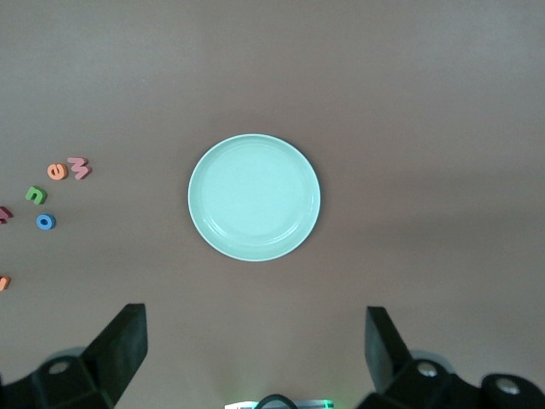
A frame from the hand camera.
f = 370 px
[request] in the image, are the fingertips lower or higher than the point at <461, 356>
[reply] Higher
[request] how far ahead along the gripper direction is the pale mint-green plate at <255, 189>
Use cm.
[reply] 41.7
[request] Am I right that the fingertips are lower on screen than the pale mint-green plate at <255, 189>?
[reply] Yes
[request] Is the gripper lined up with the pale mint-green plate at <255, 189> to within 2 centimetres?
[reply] No
